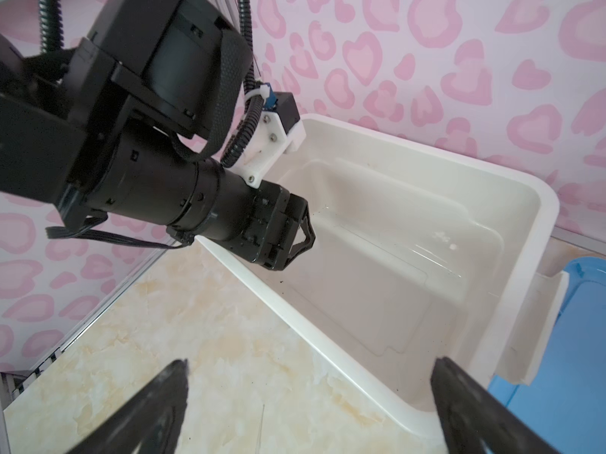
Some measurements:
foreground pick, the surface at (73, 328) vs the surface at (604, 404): the surface at (604, 404)
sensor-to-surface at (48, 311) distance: 50 centimeters
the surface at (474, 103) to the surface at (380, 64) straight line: 15 centimeters
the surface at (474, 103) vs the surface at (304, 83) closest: the surface at (474, 103)
